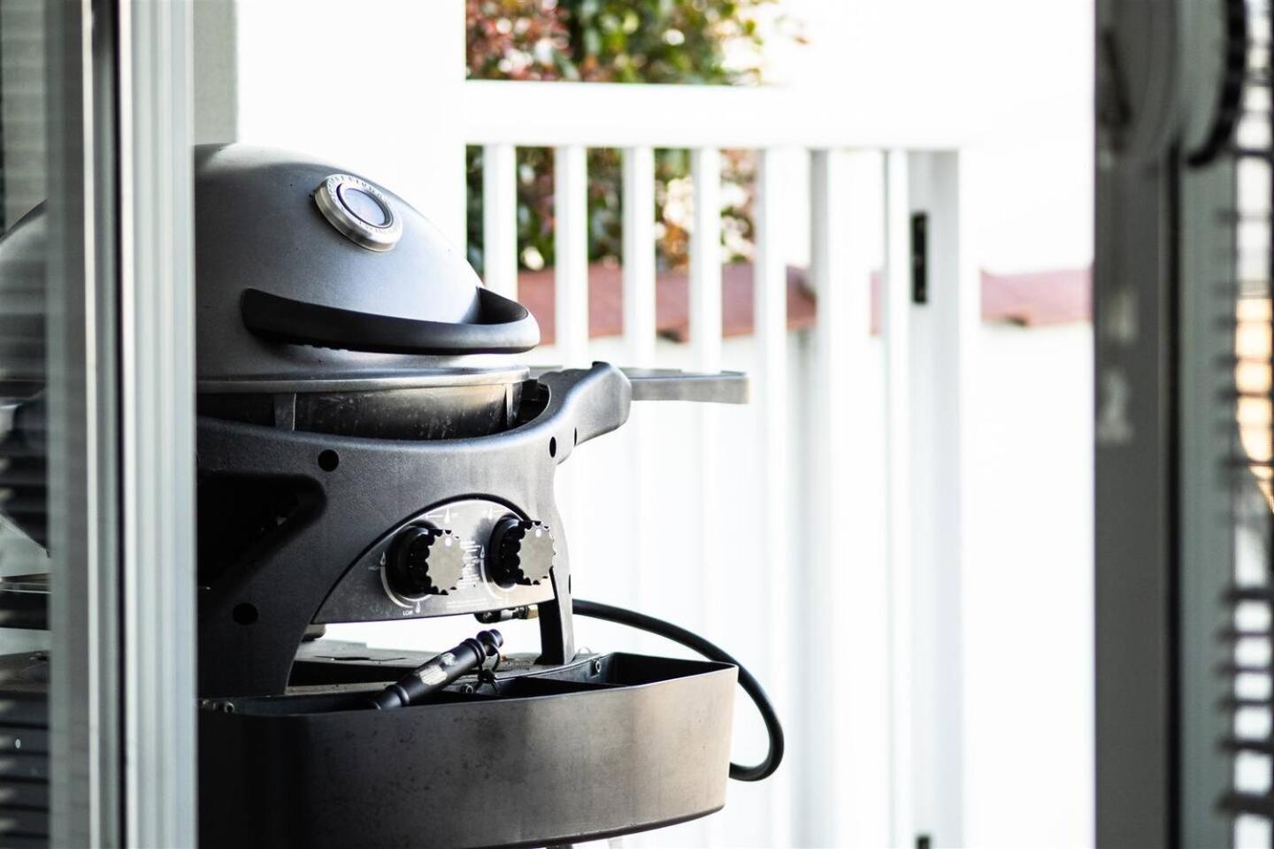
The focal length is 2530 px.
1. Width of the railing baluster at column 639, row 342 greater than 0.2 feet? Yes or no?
No
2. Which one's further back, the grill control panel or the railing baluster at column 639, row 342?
railing baluster
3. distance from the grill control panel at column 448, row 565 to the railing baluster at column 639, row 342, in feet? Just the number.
4
